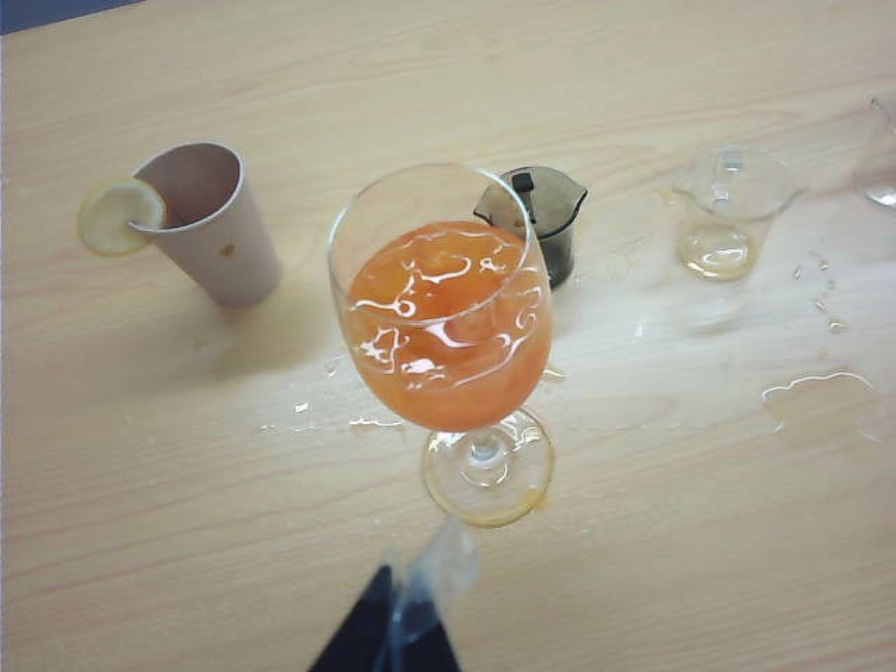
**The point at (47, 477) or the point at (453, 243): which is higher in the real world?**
The point at (453, 243)

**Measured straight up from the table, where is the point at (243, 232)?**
Roughly 2.7in

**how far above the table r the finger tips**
Roughly 10.0in

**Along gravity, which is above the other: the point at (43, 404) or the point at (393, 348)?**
The point at (393, 348)

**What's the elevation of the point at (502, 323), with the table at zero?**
Roughly 7.0in

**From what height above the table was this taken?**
Roughly 13.9in

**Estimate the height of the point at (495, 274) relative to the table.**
Roughly 6.7in

